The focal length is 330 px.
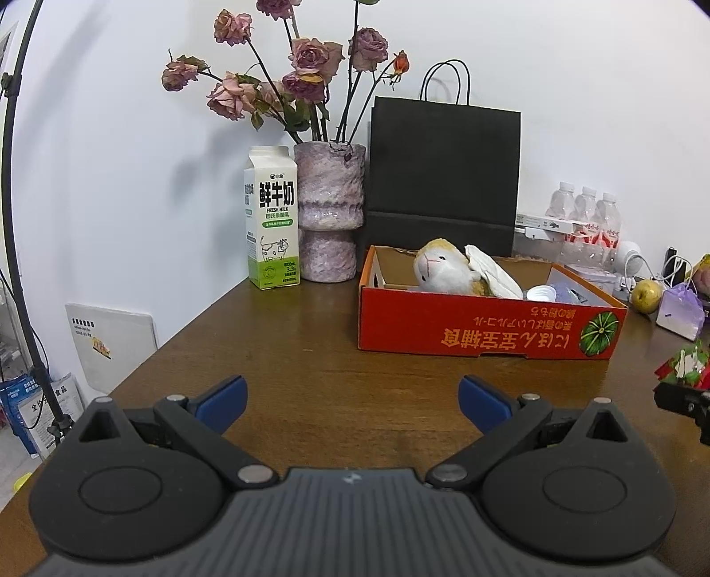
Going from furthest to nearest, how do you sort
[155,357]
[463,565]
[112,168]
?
[112,168] > [155,357] > [463,565]

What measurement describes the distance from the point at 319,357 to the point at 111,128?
83.7 cm

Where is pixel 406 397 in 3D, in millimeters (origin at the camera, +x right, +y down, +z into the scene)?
(46, 88, 276)

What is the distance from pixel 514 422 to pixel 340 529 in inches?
2.28

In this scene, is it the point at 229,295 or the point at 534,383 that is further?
the point at 229,295

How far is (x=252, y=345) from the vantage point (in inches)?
13.89

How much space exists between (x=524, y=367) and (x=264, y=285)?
1.322 ft

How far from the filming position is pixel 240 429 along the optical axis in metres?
0.226

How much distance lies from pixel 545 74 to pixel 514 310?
22.69 inches

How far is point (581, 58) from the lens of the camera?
0.463 metres

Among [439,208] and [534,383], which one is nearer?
[534,383]

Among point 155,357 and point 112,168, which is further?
point 112,168

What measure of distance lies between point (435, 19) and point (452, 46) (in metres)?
0.074

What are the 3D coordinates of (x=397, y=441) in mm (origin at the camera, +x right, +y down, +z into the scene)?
(33, 106, 223)

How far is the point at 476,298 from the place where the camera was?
0.312 m

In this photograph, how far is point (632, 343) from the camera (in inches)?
14.17

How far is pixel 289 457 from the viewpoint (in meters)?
0.204

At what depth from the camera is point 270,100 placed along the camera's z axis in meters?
0.499

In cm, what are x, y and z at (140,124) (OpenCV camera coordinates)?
(-52.5, -42.2, 61.1)

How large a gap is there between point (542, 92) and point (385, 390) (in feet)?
2.214

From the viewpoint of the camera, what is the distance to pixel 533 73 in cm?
50.3

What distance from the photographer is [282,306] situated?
1.528ft

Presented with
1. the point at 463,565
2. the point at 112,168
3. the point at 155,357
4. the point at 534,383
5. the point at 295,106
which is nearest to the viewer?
the point at 463,565
